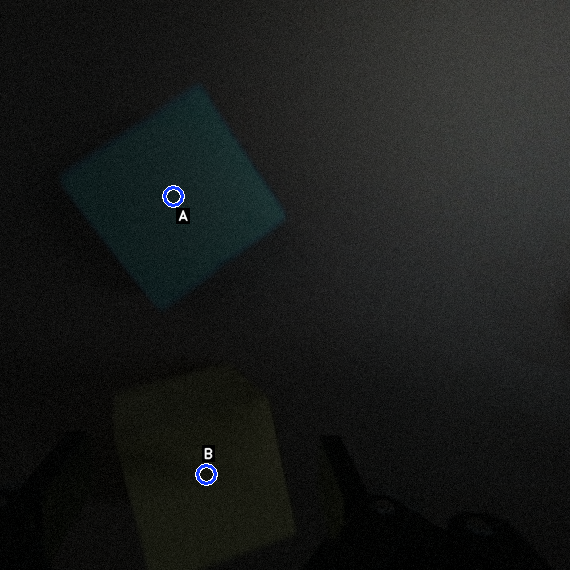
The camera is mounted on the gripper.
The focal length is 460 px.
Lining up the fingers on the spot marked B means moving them 0 millimetres to the right and 9 millimetres down.
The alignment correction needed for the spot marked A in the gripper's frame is 11 millimetres to the left and 95 millimetres up.
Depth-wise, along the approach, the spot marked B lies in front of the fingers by 10 millimetres.
